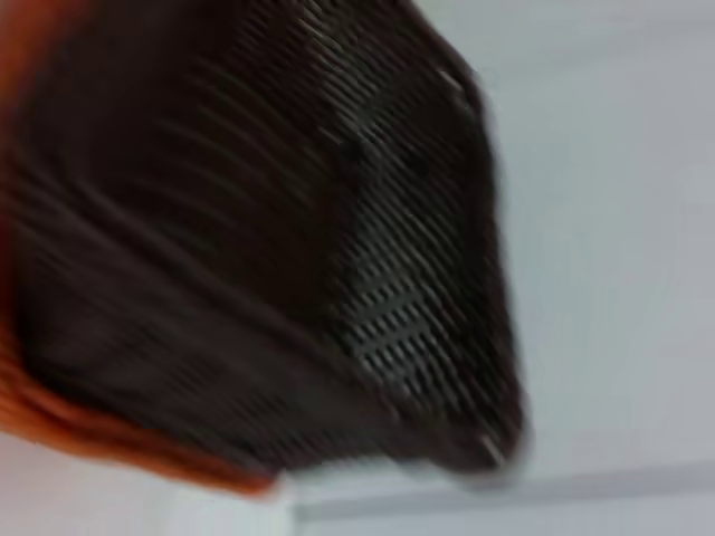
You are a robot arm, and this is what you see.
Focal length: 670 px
<question>Is it pixel (516, 190) or pixel (644, 410) that's farther from the camera?</question>
<answer>Pixel (516, 190)</answer>
<question>Seen from the camera, which is farther off, pixel (479, 21) or pixel (596, 360)?</question>
<answer>Pixel (479, 21)</answer>
<question>What is the depth value of pixel (690, 73) (mm)?</question>
<answer>606 mm</answer>
<question>Depth estimate for pixel (596, 61), please. Report lengths in mm.</question>
<answer>652 mm</answer>
